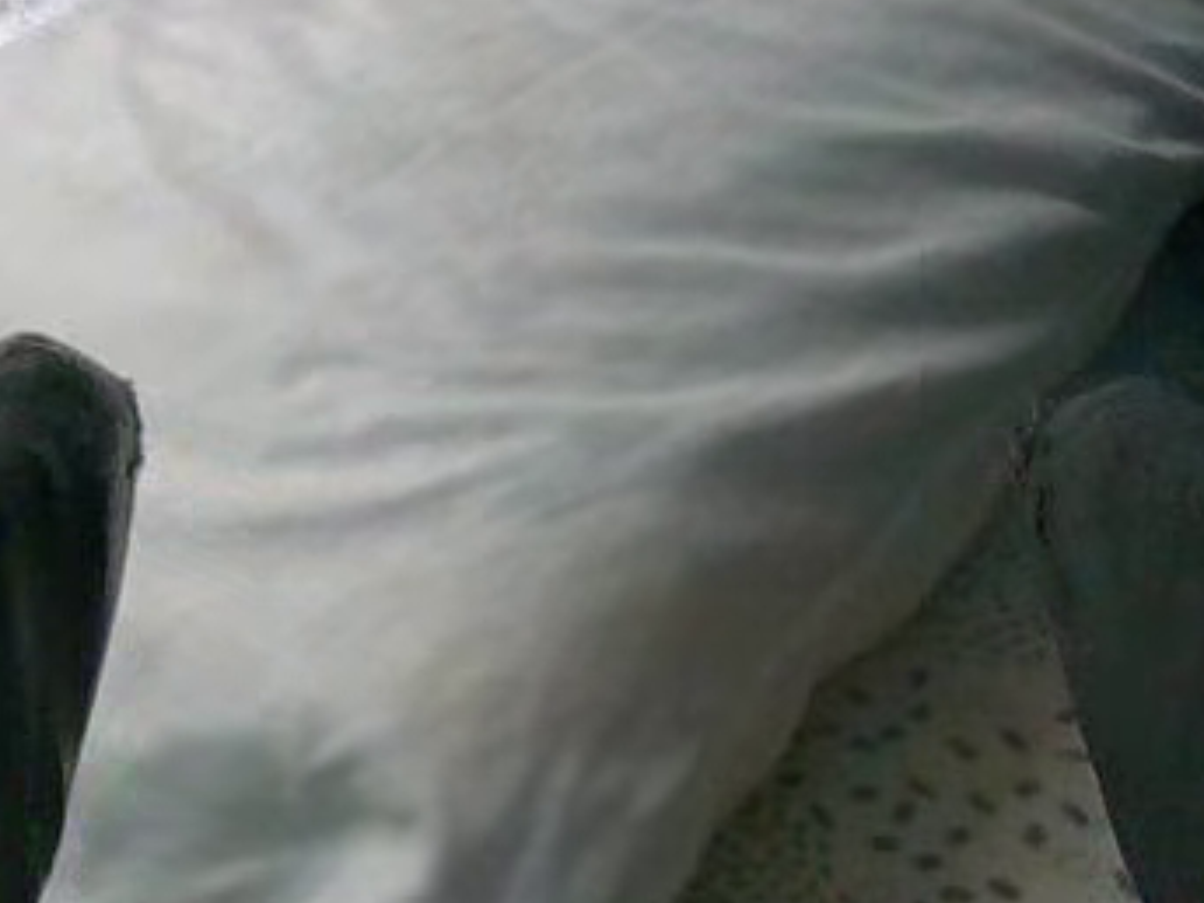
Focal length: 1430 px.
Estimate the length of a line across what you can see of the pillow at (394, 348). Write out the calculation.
Actual span: about 26.9 cm
Edges: (13, 49), (814, 678)
Span in pixels = sqrt((814 - 13)^2 + (678 - 49)^2) = 1018 px
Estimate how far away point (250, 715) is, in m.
0.257
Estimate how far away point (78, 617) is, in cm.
8.8
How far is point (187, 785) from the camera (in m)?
0.259
